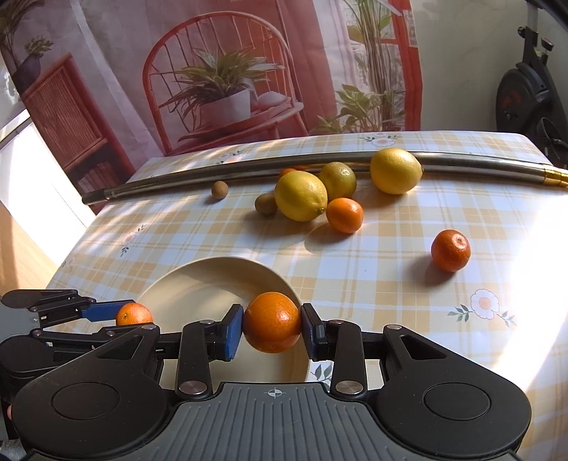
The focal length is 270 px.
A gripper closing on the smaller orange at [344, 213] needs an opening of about 3.9 cm.
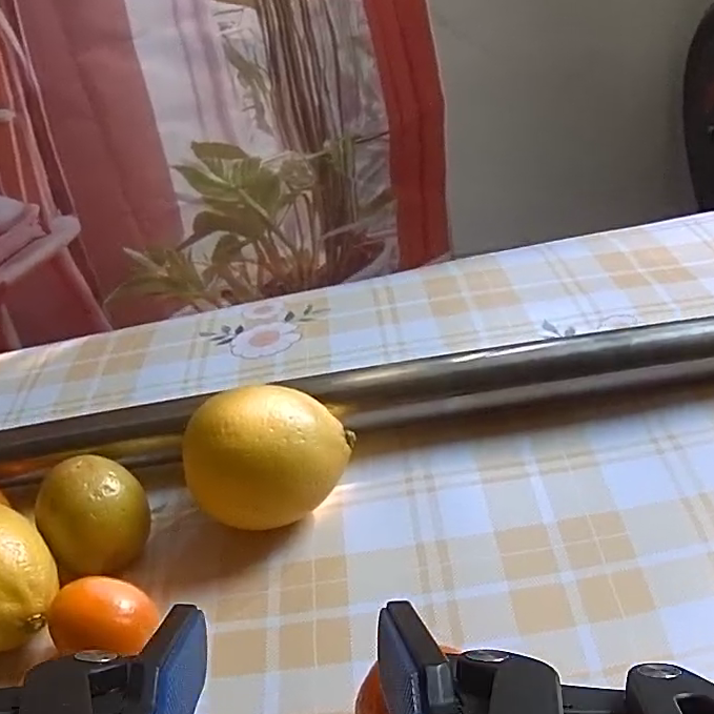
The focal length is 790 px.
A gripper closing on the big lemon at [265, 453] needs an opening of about 5.9 cm.
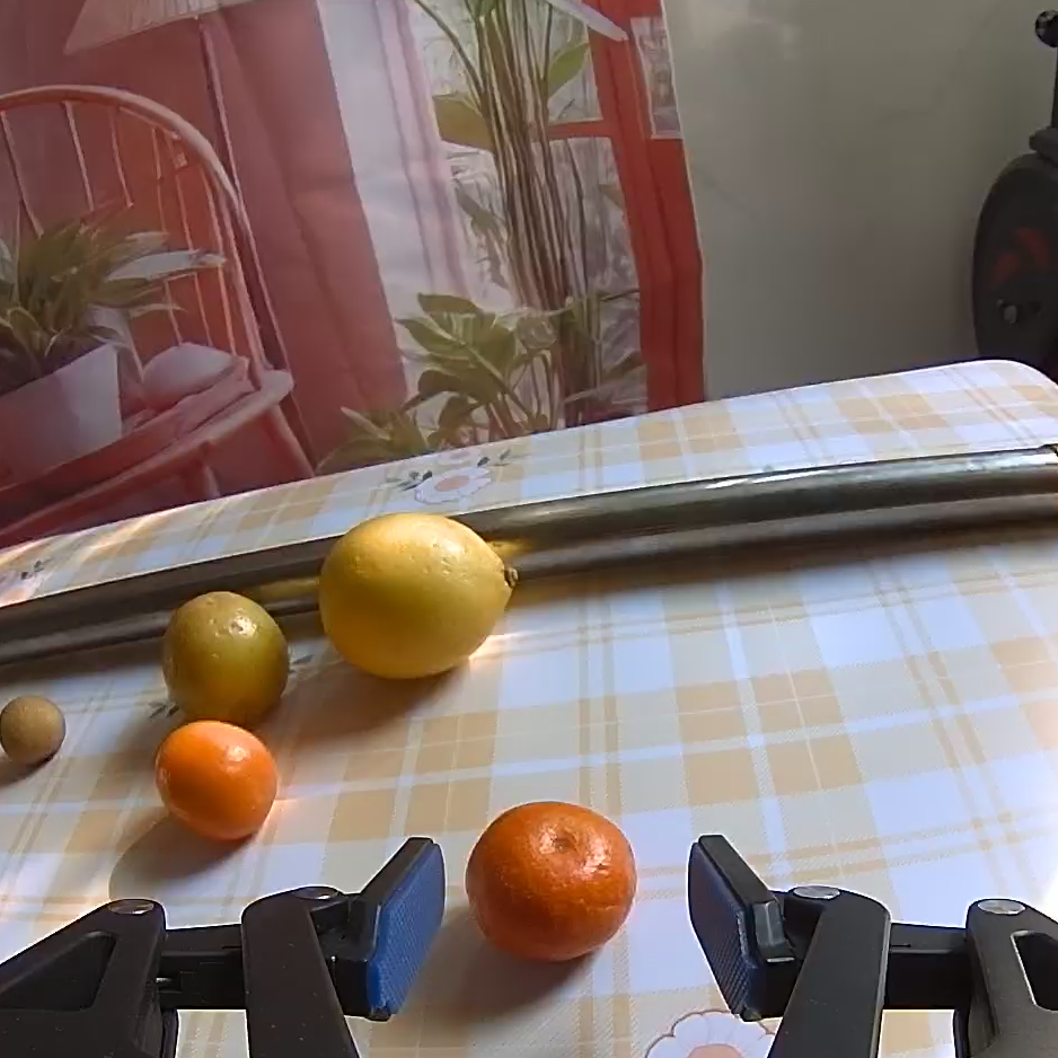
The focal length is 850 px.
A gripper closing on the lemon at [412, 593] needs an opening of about 5.8 cm.
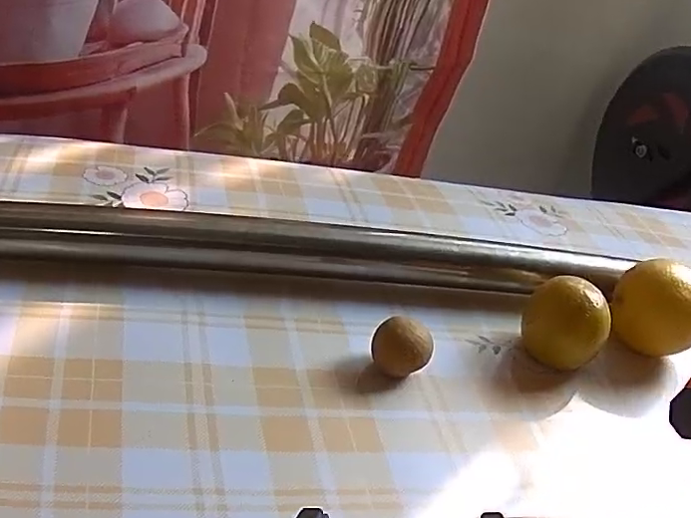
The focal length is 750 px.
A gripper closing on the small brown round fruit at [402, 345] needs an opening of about 2.7 cm.
